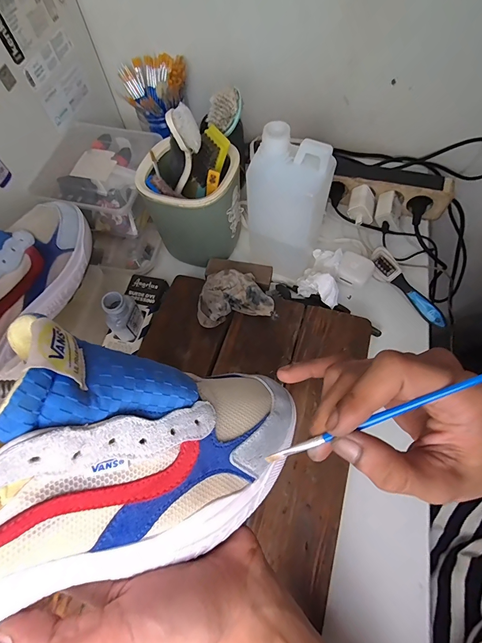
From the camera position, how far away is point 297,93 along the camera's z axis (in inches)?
22.04

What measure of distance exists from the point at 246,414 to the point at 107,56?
671 millimetres

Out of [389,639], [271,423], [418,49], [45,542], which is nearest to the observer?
[45,542]

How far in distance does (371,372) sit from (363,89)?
22.33 inches

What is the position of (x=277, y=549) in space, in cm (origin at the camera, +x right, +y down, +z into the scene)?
(3.7, 22.9, 33.1)

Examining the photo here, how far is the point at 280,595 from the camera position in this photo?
0.210 m

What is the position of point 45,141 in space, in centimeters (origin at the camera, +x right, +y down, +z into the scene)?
(-29.4, -27.0, 49.4)

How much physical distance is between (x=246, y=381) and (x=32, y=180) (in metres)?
0.453

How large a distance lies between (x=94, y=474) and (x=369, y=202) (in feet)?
1.759

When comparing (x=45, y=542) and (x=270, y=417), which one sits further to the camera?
(x=270, y=417)

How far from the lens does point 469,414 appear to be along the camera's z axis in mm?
165

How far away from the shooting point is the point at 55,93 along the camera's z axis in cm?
50.1

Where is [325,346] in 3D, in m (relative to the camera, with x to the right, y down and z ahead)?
(0.109, 0.032, 0.425)

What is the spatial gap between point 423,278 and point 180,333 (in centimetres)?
37.6

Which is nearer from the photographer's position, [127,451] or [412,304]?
[127,451]

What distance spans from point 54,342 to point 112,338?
1.030 ft

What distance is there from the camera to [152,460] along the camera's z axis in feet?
0.582

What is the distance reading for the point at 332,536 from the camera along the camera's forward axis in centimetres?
33.8

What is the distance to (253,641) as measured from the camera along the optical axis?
18.3 cm

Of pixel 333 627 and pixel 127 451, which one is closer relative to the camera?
pixel 127 451

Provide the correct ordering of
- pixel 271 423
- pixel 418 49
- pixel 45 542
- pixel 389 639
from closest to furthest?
pixel 45 542, pixel 271 423, pixel 389 639, pixel 418 49

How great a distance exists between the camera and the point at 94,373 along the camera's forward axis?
0.542 ft

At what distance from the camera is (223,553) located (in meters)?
0.201
